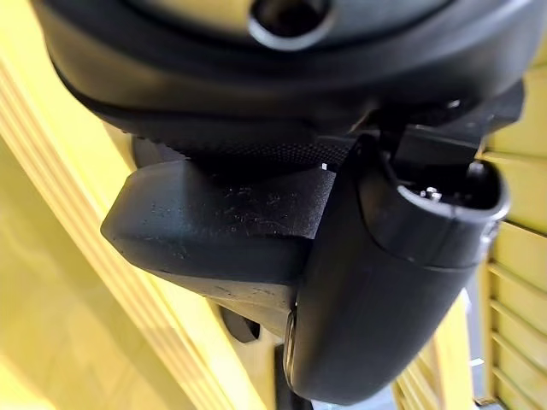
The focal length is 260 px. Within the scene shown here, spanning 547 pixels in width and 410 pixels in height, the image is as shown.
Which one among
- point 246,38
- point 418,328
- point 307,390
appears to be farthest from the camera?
point 307,390

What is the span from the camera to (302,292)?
91 mm

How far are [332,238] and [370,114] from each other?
0.035m

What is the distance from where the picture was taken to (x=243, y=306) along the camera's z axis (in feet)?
0.358

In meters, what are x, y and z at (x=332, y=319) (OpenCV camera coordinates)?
(0.015, 0.033, 0.083)

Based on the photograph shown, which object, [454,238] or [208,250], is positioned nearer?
[454,238]

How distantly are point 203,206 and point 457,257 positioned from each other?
0.077m

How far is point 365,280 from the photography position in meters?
0.072

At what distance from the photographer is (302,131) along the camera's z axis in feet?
0.209

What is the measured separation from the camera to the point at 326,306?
0.083 metres

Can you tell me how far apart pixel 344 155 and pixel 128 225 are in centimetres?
8.4

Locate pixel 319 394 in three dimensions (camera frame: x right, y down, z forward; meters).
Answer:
(0.013, 0.071, 0.103)

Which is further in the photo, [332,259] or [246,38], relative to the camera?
[332,259]

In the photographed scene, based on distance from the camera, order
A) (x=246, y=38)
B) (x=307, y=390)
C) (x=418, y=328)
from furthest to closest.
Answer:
(x=307, y=390) > (x=418, y=328) > (x=246, y=38)

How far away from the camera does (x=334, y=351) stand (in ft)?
0.289

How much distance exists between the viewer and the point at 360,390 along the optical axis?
9.5 cm

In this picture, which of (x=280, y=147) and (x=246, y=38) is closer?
(x=246, y=38)

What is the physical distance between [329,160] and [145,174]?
0.072 meters

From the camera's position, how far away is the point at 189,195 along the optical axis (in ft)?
0.312

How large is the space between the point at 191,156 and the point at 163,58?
0.041m

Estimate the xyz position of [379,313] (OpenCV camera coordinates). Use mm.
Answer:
(28, 28, 76)

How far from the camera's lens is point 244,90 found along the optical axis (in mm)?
55

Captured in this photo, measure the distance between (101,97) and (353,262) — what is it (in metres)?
0.076
